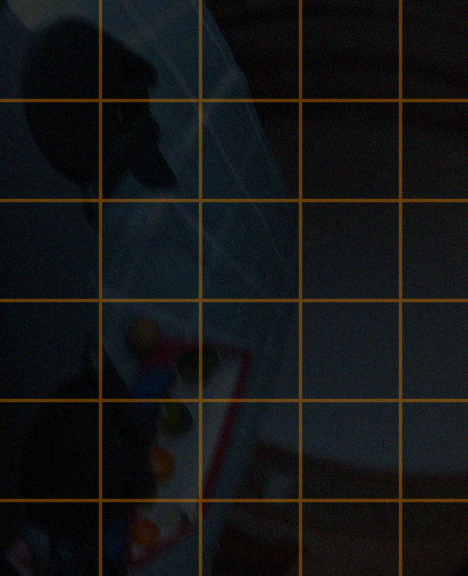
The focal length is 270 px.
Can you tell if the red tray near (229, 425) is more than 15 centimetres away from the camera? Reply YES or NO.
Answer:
YES
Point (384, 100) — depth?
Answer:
69.1 centimetres
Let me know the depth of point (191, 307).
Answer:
27.1 centimetres
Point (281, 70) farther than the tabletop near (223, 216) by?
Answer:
40.0 centimetres
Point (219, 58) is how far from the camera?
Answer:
21.6 centimetres
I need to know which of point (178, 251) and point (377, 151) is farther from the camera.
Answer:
point (377, 151)
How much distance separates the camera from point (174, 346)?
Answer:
20.1 centimetres
